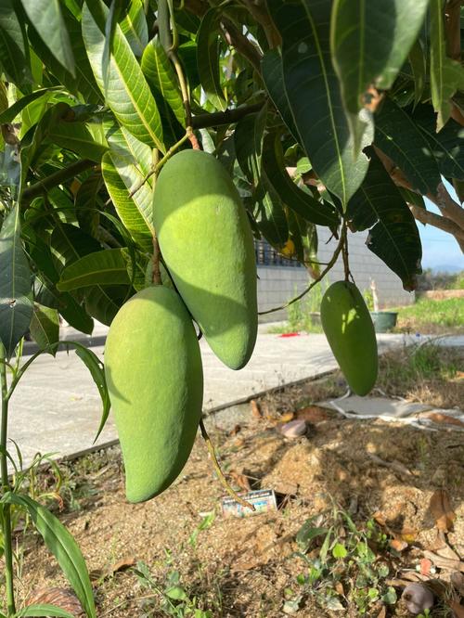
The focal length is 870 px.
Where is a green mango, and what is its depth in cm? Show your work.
Pixel: (209, 251)
Edge pixels: (183, 150), (240, 367)
Span in the image = √((240 − 183)² + (367 − 150)²) = 224 px
Real span ≈ 17.3 cm
Distance = focal length × real span ÷ span in the image = 870 × 17.3 ÷ 224 = 67.2 cm
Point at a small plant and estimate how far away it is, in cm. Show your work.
Pixel: (341, 565)
Edge pixels: (304, 523), (377, 605)
Span in the image = √((377 − 304)² + (605 − 523)²) = 110 px
Real span ≈ 17.7 cm
Distance = focal length × real span ÷ span in the image = 870 × 17.7 ÷ 110 = 140.0 cm
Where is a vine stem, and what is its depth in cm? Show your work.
Pixel: (220, 470)
Edge pixels: (199, 420), (253, 510)
Span in the image = √((253 − 199)² + (510 − 420)²) = 105 px
Real span ≈ 8.5 cm
Distance = focal length × real span ÷ span in the image = 870 × 8.5 ÷ 105 = 70.4 cm
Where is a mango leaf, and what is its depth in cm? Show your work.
Pixel: (387, 223)
Edge pixels: (368, 152), (413, 288)
Span in the image = √((413 − 368)² + (288 − 152)²) = 143 px
Real span ≈ 13.9 cm
Distance = focal length × real span ÷ span in the image = 870 × 13.9 ÷ 143 = 84.6 cm
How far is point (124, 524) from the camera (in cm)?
165.9
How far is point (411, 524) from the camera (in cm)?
157.5
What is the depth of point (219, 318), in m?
0.663
